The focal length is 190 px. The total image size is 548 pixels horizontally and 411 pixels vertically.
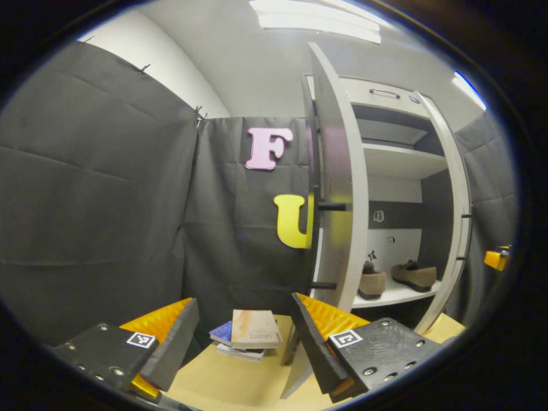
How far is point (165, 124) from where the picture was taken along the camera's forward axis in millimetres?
873

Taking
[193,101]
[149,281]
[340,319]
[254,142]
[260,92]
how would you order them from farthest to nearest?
[260,92] → [193,101] → [254,142] → [149,281] → [340,319]

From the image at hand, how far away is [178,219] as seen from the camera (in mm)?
980

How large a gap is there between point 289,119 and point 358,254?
4.404 feet

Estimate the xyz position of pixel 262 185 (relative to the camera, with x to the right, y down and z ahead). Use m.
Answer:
(-0.067, -0.144, 1.129)

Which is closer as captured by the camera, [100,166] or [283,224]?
[100,166]

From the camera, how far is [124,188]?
0.63 meters

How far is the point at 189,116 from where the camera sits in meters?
1.11

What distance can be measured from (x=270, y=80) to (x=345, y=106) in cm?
286.8

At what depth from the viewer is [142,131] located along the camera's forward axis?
702 mm

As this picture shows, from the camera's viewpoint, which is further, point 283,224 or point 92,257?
point 283,224

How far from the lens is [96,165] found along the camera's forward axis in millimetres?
472

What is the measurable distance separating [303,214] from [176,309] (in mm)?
1004

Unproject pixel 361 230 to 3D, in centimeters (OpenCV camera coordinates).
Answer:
(8.6, 2.7, 16.3)

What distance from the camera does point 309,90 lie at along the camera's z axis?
471mm

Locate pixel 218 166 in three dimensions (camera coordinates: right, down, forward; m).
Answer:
(-0.355, -0.291, 1.132)

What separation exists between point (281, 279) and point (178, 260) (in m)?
0.63

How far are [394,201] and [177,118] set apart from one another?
1.36 m

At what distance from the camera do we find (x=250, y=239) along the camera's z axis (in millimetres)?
1056

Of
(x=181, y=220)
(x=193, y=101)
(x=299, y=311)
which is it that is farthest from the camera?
(x=193, y=101)

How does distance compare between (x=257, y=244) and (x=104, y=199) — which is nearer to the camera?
(x=104, y=199)

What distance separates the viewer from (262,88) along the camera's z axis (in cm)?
239.0

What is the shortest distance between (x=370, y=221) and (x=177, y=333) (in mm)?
757
